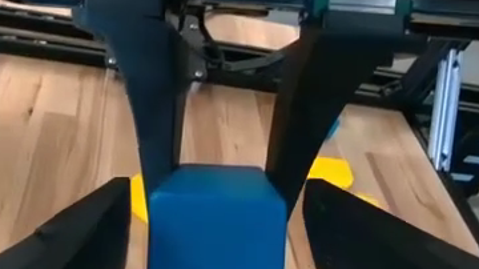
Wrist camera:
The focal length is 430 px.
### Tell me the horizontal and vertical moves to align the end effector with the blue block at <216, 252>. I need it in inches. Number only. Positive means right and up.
(-0.1, -0.5)

